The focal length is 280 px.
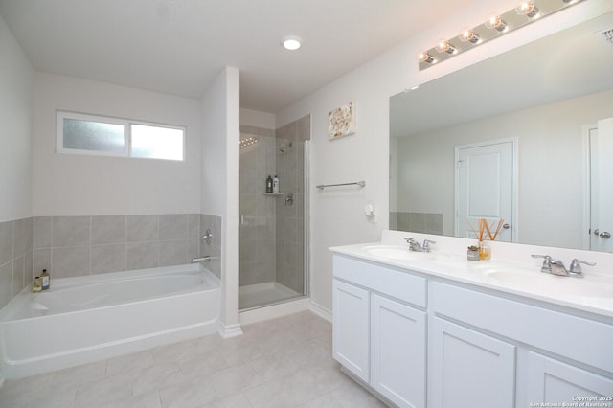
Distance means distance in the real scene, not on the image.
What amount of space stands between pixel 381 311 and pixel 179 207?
2.67 m

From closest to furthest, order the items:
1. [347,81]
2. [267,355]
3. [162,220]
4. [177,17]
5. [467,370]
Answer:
[467,370] < [177,17] < [267,355] < [347,81] < [162,220]

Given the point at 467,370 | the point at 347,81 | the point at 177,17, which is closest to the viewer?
the point at 467,370

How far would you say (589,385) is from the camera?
0.93 metres

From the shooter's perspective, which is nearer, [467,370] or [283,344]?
[467,370]

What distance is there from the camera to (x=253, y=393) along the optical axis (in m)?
1.82

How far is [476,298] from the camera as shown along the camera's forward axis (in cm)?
122

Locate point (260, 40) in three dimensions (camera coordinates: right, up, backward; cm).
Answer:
(-36, 127, -220)

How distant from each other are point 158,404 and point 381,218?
2.01 m

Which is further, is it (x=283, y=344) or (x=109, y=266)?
(x=109, y=266)

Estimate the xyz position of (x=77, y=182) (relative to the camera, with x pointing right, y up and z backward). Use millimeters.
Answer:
(-2341, 220, -2887)

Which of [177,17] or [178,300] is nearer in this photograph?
[177,17]

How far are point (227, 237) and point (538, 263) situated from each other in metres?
2.26

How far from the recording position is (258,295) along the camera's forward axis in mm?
3402

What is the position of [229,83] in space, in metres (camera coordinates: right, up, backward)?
(-0.72, 1.12, -2.64)

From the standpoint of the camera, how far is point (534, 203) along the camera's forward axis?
1.53 m

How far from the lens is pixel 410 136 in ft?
7.21

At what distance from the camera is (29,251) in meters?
2.59

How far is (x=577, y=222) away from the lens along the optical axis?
1385 mm

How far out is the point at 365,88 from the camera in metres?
2.54

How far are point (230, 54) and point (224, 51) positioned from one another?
6 cm

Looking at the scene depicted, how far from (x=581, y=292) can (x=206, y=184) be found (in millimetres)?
3158

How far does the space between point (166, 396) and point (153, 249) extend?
1823 mm
